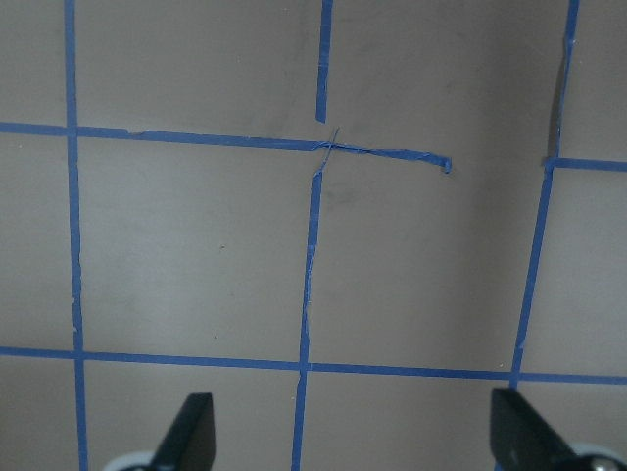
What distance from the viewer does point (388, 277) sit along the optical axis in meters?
0.485

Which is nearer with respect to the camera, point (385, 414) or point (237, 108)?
point (237, 108)

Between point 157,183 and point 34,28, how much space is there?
0.592 feet

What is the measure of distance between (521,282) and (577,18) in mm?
267

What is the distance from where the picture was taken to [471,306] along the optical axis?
49.4 centimetres

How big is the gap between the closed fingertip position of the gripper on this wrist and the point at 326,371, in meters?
0.356

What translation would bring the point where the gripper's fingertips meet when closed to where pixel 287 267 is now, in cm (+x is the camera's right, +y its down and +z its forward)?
(-4.1, -2.6, 32.0)

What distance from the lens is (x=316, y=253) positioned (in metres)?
0.478

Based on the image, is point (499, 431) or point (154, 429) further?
point (154, 429)

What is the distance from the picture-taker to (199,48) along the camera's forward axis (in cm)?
43.5

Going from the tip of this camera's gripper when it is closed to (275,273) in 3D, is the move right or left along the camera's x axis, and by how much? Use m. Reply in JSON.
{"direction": "left", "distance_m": 0.053}

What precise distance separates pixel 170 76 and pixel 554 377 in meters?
0.522

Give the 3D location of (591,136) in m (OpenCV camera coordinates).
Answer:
(0.281, -0.102, 0.460)

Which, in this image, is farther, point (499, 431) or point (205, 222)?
point (205, 222)

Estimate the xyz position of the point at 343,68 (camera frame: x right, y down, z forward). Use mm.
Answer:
(28, -164, 442)

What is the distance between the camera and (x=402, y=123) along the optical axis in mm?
454

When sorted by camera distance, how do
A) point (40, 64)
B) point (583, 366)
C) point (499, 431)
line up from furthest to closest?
point (583, 366) > point (40, 64) > point (499, 431)

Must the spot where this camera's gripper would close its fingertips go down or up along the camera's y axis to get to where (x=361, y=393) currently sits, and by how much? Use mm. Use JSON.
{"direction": "down", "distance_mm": 118}

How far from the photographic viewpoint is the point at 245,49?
43.7 cm

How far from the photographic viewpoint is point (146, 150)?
1.488 ft

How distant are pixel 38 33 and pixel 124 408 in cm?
39.6

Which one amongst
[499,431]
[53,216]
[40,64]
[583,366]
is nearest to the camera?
[499,431]

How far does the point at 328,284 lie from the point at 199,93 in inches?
9.15

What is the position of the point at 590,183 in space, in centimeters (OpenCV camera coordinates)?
(28.5, -5.6, 47.0)

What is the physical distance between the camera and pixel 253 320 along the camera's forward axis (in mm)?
491

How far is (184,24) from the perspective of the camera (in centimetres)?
43.1

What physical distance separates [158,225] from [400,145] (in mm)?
260
